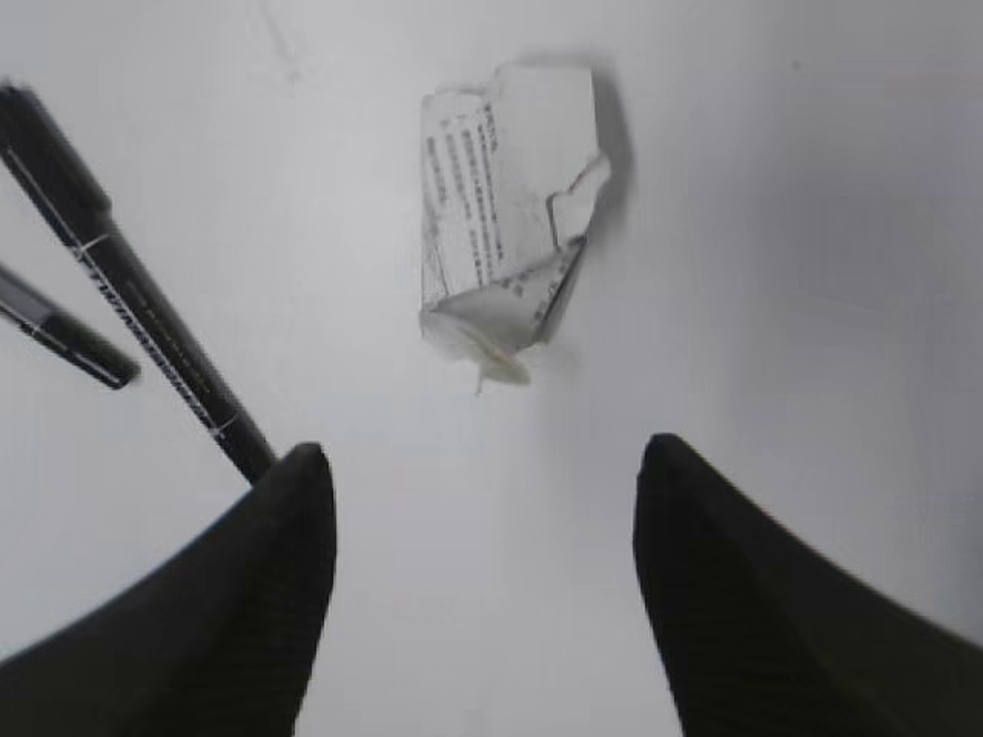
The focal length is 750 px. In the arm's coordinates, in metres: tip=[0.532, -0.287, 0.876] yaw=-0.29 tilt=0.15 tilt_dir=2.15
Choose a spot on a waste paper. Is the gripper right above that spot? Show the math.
Waste paper: at (507, 215)
Where the gripper would land: (519, 323)
Offset right in the image ≈ -0.003 m
Offset up in the image ≈ 0.032 m
Image right, in the arm's axes = (cos(yaw), sin(yaw)) = (cos(-0.29), sin(-0.29)) = (0.958, -0.286)
Image up, in the arm's axes = (-sin(yaw), cos(yaw)) = (0.286, 0.958)
Move = offset right × image right + offset up × image up = -0.003 × (0.958, -0.286) + 0.032 × (0.286, 0.958) = (0.006, 0.032) m
Target = tip + move = (0.532, -0.287) + (0.006, 0.032) = (0.538, -0.255) m
Length of the move = √(0.006² + 0.032²) = 0.033 m
Lined up (within 0.02 m)? 0.033 ≥ 0.02, so no
